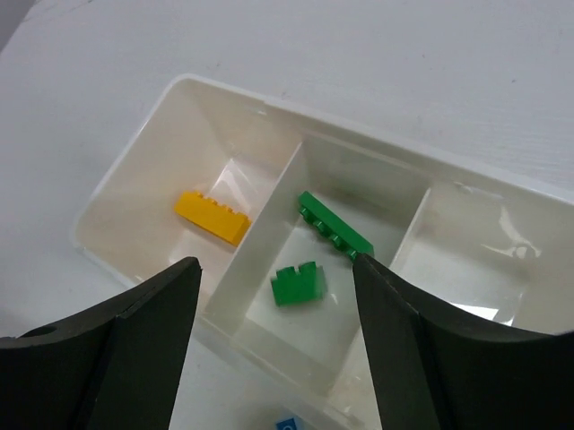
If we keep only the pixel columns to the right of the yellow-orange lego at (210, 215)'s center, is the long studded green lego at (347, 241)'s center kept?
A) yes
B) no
A
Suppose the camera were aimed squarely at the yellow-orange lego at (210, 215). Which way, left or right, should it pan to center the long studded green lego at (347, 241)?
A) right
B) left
A
